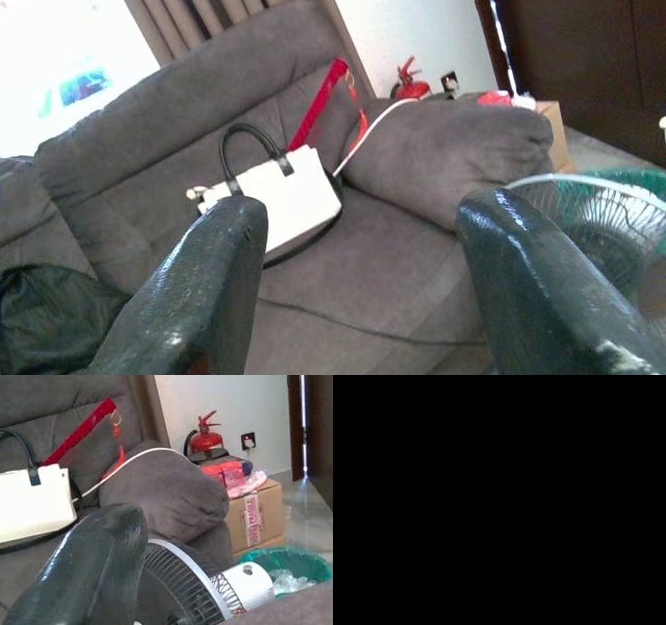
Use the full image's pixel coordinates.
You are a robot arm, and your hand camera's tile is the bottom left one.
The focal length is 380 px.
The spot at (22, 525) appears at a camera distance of 1078 millimetres.
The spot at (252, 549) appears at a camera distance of 1173 millimetres.
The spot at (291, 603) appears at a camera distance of 446 millimetres.
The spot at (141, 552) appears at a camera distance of 91 millimetres.
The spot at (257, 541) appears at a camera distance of 1175 millimetres.
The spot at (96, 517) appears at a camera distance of 83 millimetres.
